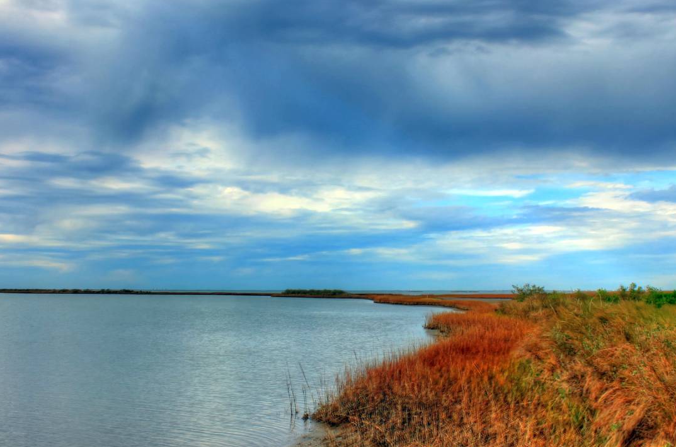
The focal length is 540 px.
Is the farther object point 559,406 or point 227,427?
point 227,427

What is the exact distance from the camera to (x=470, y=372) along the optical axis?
561 inches

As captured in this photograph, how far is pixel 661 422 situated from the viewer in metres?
7.96

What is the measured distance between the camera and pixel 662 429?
7.85m

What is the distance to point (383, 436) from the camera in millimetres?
11037

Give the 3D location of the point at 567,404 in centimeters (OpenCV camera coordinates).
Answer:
(423, 336, 1009)

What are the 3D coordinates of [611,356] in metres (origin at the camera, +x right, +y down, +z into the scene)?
(5.61, 2.75, 11.28)

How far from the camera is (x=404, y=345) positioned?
104 ft

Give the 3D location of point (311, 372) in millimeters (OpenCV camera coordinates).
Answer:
(-1125, 6293, 22541)

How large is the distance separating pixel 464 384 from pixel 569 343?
2912mm

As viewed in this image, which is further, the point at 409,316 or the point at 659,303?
the point at 409,316

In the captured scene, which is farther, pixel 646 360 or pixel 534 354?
pixel 534 354

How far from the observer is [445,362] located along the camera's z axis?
15.9 metres

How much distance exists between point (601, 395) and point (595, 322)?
6007mm

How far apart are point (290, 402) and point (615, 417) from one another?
10.3 metres

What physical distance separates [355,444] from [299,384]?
29.6ft

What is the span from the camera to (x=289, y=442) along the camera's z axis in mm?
12504

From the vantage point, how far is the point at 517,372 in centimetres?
1368

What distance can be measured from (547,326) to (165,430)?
11749mm

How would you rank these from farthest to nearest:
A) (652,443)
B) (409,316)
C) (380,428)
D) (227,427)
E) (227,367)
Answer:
(409,316)
(227,367)
(227,427)
(380,428)
(652,443)

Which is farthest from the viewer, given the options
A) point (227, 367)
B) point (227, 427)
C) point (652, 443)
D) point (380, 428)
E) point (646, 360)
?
point (227, 367)

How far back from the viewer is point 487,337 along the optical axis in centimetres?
2160

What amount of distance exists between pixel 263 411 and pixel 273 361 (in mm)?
10748
